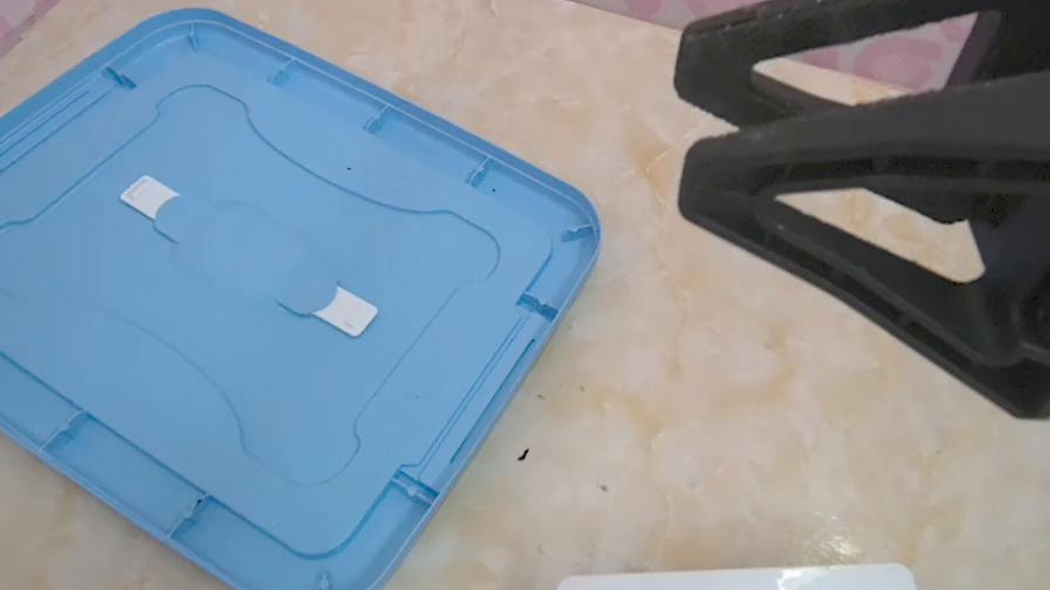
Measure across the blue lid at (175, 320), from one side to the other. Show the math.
True size: about 25.4 cm
Edge pixels: (71, 477), (342, 71)
Apparent size = sqrt((342 - 71)^2 + (477 - 71)^2) = 488 px
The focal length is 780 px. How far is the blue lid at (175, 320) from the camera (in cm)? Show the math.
Distance = focal length * true size / apparent size = 780 * 25.4 / 488 = 40.6 cm
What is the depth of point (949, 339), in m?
0.142
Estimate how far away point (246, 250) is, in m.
0.421
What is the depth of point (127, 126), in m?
0.465
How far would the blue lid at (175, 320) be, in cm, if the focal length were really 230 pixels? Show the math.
Distance = focal length * true size / apparent size = 230 * 25.4 / 488 = 12.0 cm
